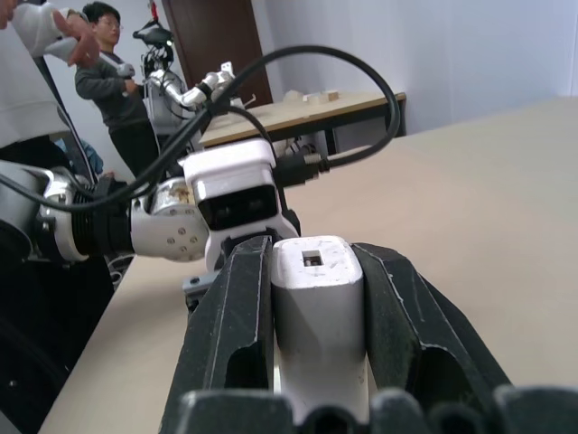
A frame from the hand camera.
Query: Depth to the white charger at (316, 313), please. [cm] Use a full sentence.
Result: The z-distance from the camera to the white charger at (316, 313) is 8.1cm.
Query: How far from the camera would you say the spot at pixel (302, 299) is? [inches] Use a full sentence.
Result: Seen from the camera, the spot at pixel (302, 299) lies at a depth of 3.1in.
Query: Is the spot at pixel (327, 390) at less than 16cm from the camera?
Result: yes
